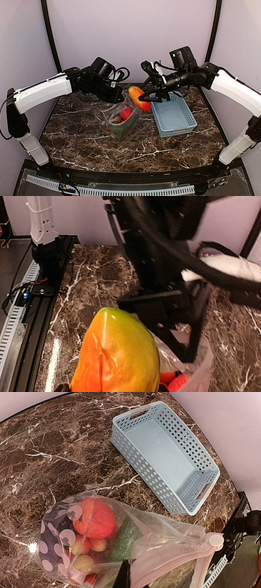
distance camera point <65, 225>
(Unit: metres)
0.715 m.
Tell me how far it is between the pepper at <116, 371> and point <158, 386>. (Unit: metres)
0.025 m.
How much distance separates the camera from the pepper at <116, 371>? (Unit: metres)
0.072 m.
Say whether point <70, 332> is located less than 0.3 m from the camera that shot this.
No.
